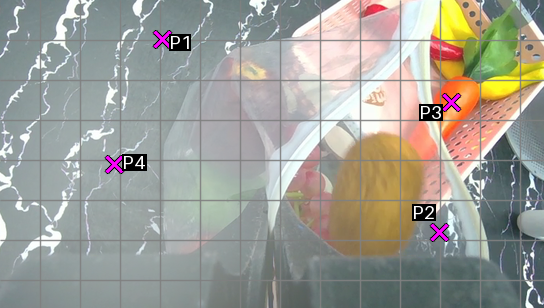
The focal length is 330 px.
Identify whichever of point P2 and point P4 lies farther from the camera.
Point P2.
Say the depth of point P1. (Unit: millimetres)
341 millimeters.
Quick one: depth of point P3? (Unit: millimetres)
382 millimeters.
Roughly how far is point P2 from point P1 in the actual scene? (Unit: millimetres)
384 millimeters.
